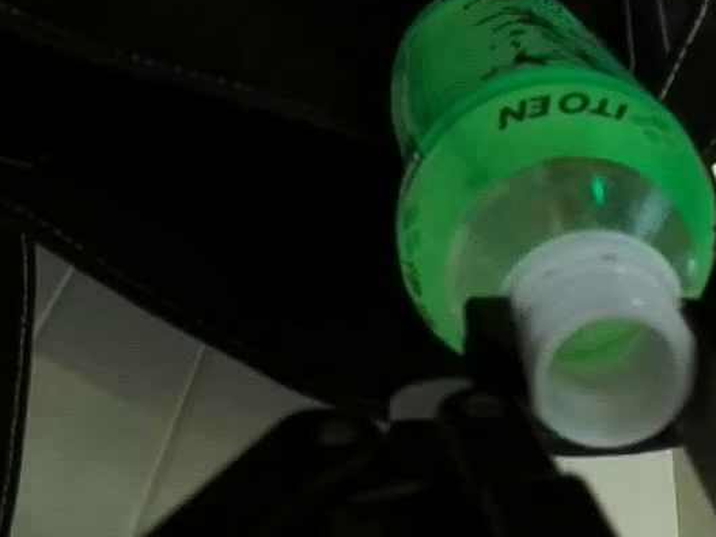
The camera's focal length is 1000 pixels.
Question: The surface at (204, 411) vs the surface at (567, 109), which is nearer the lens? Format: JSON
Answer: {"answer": "surface at (567, 109)"}

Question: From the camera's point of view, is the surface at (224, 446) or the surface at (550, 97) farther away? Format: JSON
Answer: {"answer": "surface at (224, 446)"}

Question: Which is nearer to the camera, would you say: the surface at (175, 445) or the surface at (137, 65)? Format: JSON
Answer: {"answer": "surface at (137, 65)"}

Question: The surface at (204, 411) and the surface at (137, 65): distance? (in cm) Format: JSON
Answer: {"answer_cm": 24}

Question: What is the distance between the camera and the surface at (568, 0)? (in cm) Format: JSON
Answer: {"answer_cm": 40}

